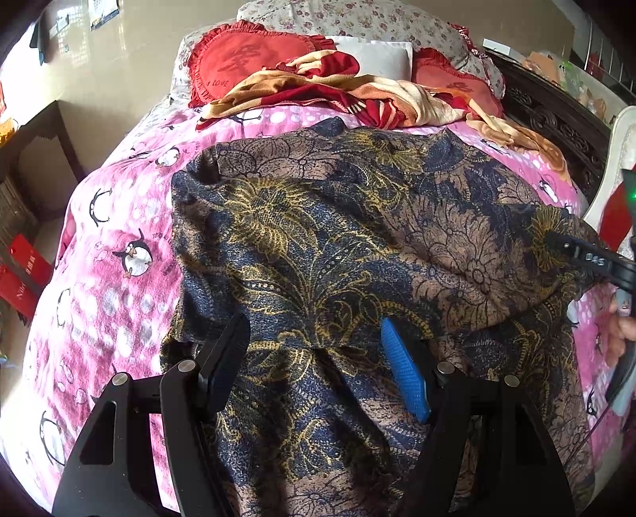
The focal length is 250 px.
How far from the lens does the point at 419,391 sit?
0.218 ft

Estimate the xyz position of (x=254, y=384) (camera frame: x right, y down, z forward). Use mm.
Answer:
(-36, 75, 132)

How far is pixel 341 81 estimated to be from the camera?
11.17 inches

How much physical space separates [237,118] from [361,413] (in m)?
0.33

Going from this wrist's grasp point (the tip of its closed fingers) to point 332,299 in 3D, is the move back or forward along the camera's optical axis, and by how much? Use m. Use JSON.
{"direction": "forward", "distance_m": 0.036}

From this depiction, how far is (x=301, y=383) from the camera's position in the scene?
13.7cm

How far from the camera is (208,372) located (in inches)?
2.81

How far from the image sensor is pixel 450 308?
0.528 ft

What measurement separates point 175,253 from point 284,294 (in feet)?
0.32

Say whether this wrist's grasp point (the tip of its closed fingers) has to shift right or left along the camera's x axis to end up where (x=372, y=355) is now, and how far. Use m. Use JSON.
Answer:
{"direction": "right", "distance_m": 0.039}

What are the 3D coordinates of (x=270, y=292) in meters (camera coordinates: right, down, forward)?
(-0.030, 0.022, 0.164)

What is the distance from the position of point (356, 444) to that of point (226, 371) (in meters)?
0.10

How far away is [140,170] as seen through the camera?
0.23 meters

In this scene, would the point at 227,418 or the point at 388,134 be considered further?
the point at 388,134

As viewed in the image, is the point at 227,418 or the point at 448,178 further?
the point at 448,178

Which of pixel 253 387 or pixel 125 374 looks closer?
pixel 125 374

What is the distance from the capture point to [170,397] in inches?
2.23

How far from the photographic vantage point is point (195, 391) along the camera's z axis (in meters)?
0.07

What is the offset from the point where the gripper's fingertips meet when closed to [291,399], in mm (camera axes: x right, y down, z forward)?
(-14, 51, 3)

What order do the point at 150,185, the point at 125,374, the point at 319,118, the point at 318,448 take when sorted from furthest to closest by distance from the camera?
the point at 319,118 > the point at 150,185 > the point at 318,448 > the point at 125,374

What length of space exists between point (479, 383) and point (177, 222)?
226 millimetres

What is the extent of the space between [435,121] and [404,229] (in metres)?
0.24

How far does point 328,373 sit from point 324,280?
0.213ft

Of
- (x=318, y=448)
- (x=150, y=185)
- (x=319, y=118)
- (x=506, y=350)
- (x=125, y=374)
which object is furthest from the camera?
(x=319, y=118)

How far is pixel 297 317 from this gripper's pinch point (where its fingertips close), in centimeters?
2.8

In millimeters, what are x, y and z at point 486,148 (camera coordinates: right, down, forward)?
(259, -169, 273)

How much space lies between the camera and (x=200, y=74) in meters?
0.50
